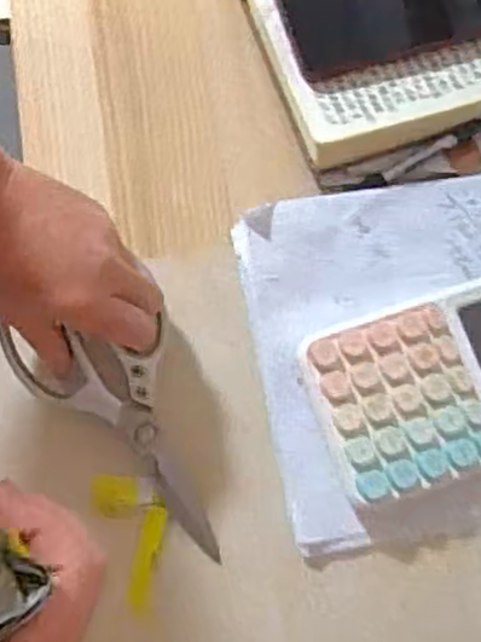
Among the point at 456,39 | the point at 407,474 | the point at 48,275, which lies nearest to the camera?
the point at 48,275

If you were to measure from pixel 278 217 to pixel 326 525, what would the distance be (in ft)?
0.62

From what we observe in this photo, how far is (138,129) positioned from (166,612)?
325 mm

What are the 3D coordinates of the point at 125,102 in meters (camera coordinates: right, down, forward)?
(-0.086, -0.163, 0.566)

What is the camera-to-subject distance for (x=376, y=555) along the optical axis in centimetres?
48.8

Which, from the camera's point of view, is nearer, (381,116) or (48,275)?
(48,275)

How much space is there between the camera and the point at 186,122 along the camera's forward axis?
56.4 cm

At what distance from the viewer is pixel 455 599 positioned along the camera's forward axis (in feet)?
1.59

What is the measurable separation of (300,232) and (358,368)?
0.10 metres

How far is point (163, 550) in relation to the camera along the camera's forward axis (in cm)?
47.7

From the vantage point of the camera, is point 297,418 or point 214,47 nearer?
point 297,418

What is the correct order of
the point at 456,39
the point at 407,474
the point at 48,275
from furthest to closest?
the point at 456,39 → the point at 407,474 → the point at 48,275

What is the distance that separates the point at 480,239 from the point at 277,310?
0.14 m

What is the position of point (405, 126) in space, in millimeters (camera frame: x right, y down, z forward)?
(109, -129, 514)

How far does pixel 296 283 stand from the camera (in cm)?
50.6

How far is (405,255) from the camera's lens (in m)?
0.52

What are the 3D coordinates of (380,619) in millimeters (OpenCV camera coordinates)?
(79, 168, 478)

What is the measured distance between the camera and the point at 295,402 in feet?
1.62

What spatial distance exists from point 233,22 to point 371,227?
17.6 centimetres

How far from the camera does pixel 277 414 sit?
0.50 m

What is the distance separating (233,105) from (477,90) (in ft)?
0.55

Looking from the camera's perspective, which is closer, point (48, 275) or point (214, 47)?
point (48, 275)

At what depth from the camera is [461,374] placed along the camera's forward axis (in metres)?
0.48
